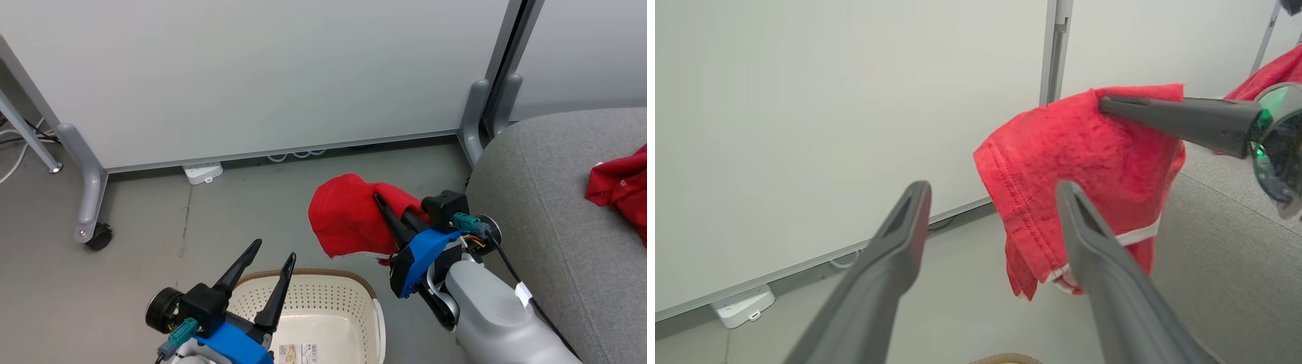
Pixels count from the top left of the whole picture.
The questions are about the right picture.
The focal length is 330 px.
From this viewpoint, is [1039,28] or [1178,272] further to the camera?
[1039,28]

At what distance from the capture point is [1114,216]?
0.19 m

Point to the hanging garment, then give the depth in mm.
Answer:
(1085, 158), 182 mm

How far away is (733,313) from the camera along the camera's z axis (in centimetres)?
65.6

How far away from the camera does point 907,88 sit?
62.6cm

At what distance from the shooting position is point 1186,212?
443mm

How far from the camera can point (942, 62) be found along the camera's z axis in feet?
2.09

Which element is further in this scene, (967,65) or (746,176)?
(967,65)

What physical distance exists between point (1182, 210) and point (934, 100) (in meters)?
0.48

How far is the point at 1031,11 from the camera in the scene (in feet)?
2.23

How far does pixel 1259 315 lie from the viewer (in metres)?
0.37

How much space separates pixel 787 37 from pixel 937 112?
0.28 metres

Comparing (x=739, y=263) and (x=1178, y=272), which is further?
(x=739, y=263)

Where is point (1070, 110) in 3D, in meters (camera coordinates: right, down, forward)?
(0.054, -0.043, 0.192)

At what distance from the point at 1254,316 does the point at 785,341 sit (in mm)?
746

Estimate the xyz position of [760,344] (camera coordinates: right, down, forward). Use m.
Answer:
(-0.396, 0.297, 0.630)

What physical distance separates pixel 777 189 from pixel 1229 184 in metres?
0.71

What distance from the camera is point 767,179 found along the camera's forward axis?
584 millimetres
